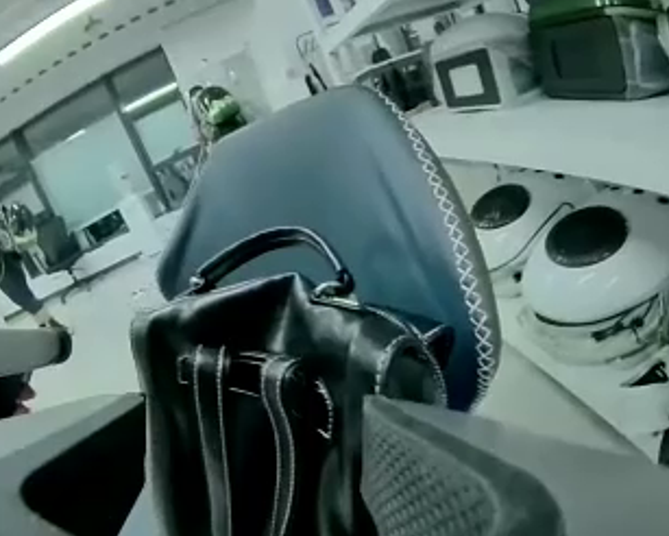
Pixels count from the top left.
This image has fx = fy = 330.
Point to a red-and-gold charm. can't see any red-and-gold charm
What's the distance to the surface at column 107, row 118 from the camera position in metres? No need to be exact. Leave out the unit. 3.3
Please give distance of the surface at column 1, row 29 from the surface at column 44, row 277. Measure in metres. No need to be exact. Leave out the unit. 3.1
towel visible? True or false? false
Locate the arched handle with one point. column 282, row 236
